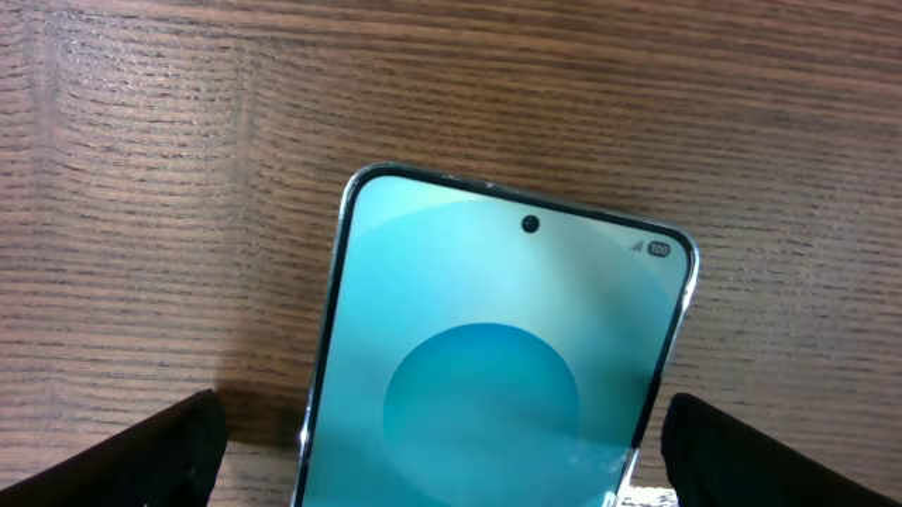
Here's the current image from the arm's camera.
Q: How far would my fingertips travel in a straight line to get to the phone at <509, 296>?
A: 29 millimetres
